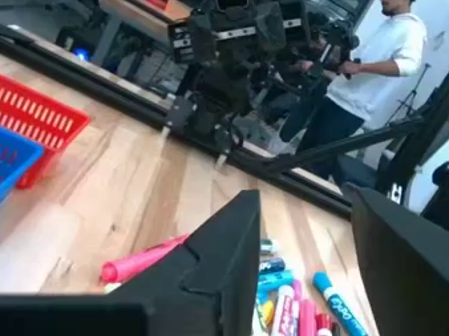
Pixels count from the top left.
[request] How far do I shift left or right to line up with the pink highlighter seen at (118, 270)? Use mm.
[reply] 137 mm left
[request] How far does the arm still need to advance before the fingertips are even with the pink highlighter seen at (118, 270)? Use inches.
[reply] 7.8 in
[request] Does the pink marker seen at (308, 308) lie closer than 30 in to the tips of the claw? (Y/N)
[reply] Y
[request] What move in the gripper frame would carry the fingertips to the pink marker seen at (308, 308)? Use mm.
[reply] 28 mm right, then 268 mm down, then 264 mm forward
